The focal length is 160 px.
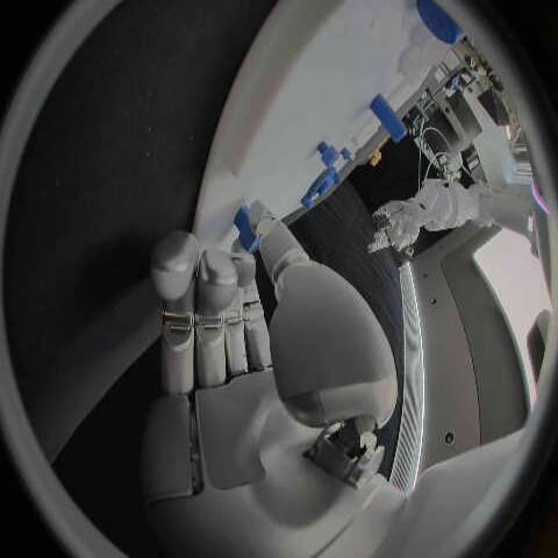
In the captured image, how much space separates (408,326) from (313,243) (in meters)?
1.700

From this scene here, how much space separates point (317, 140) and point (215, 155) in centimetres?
7.4

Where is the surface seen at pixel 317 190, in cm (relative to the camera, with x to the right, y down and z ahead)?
(7.6, -12.4, 25.0)

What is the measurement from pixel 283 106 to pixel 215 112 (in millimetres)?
26

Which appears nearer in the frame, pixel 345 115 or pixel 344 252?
pixel 345 115

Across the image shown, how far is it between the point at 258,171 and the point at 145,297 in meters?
0.115

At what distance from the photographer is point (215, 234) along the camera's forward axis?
0.394ft

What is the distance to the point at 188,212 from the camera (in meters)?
0.081

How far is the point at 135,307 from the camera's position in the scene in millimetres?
96

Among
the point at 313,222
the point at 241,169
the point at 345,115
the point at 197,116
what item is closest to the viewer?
the point at 197,116

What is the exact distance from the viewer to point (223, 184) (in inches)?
3.07

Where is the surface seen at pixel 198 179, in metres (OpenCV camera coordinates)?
(-0.039, -0.041, 0.068)

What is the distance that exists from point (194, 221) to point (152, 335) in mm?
182

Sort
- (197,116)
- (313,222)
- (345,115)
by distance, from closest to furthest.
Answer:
1. (197,116)
2. (345,115)
3. (313,222)

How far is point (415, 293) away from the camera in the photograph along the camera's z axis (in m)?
1.721

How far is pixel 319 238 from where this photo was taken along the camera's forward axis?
1102 millimetres

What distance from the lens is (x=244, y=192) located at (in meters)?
0.103

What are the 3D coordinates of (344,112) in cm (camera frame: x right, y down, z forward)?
(5.1, -9.8, 8.3)

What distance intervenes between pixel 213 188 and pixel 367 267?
1.741 metres

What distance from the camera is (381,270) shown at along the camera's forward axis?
1.726m

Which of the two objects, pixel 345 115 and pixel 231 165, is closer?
pixel 231 165

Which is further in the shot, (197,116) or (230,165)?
(230,165)

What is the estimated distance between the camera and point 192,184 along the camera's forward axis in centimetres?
6.8
